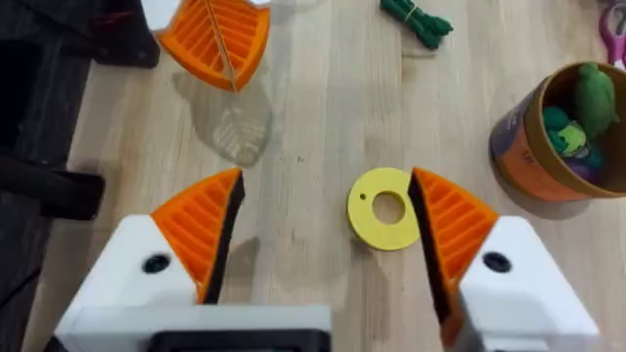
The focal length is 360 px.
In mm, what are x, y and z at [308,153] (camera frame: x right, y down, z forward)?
(-10, -20, 407)

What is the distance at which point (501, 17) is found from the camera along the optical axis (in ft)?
1.60

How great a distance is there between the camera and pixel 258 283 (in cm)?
36.4

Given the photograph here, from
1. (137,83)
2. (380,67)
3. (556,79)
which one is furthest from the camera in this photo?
(380,67)

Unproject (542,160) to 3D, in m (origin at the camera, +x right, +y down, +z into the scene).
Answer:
(0.217, -0.010, 0.345)

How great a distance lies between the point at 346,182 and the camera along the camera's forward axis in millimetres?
403

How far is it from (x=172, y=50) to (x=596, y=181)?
0.44m

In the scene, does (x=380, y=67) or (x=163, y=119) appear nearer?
(x=163, y=119)

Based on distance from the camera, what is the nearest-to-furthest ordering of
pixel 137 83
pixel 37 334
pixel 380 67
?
pixel 37 334
pixel 137 83
pixel 380 67

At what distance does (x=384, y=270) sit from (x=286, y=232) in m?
0.11

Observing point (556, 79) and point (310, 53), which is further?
point (310, 53)

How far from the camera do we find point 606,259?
416 mm

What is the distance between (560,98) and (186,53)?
0.40 meters

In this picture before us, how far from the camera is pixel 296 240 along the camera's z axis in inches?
14.97

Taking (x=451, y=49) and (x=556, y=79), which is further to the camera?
(x=451, y=49)

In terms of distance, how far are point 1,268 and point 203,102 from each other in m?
1.19

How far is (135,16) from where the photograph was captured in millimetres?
416

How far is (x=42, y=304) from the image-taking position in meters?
0.34

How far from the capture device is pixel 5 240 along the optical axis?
1150 mm

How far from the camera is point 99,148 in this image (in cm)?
38.3

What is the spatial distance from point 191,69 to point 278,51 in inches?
8.39

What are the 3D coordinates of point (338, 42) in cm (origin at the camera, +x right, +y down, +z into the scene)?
(2.7, -16.1, 45.0)

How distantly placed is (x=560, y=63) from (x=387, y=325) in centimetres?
41.2
